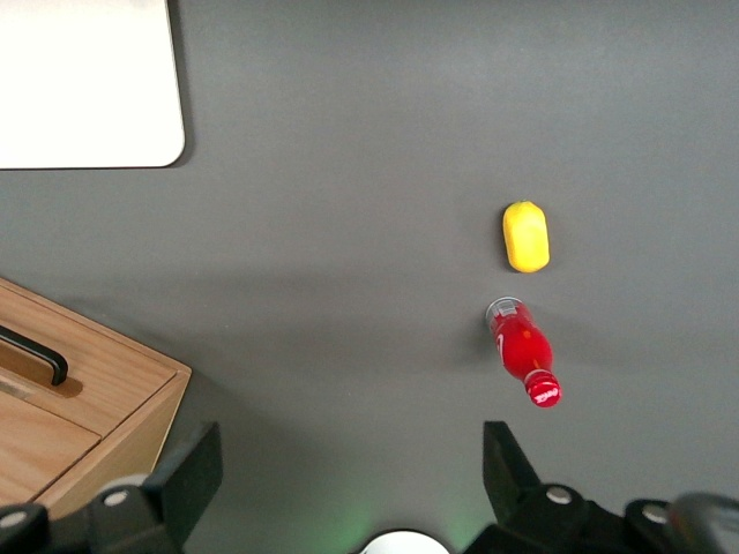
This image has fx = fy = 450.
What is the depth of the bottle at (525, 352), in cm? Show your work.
True span ~ 5.2 cm
Edges: (502, 364), (548, 341)
Span in pixels = sqrt((548 - 502)**2 + (364 - 341)**2) = 51 px
Depth = focal length * true span / span in pixels = 450 * 5.2 / 51 = 45.9 cm
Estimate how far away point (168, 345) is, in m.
0.607
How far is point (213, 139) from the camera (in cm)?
52.4
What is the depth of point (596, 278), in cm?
53.6
